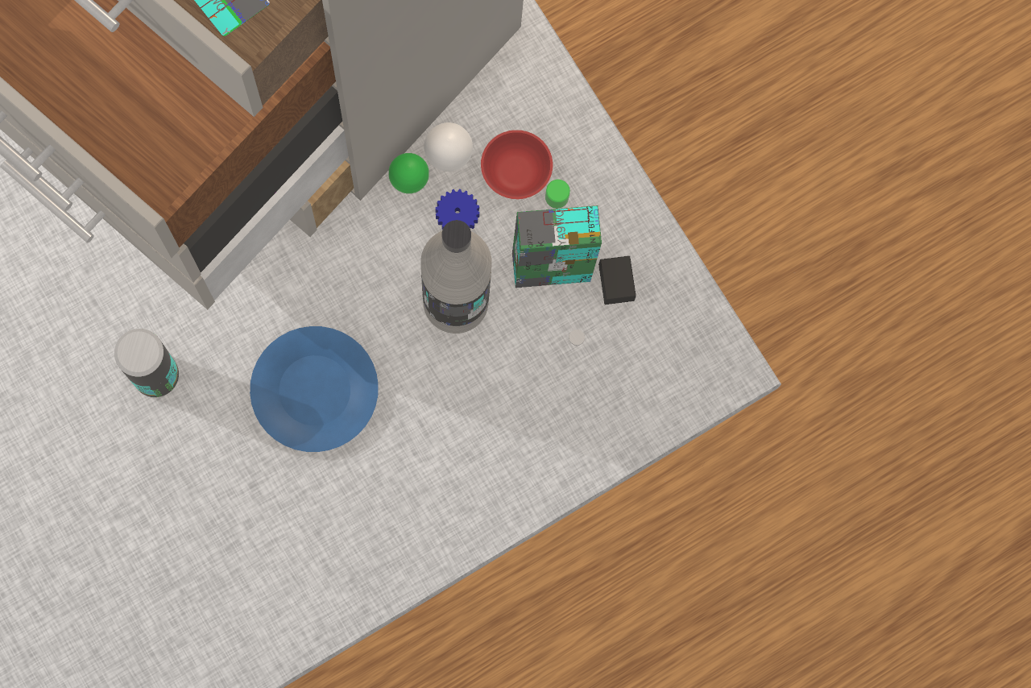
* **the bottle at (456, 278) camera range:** 2.1 metres
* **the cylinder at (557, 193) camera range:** 2.3 metres
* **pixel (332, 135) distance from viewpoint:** 2.1 metres
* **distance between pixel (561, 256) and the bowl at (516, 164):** 0.2 metres
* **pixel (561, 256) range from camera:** 2.2 metres
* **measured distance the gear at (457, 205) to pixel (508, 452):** 0.3 metres
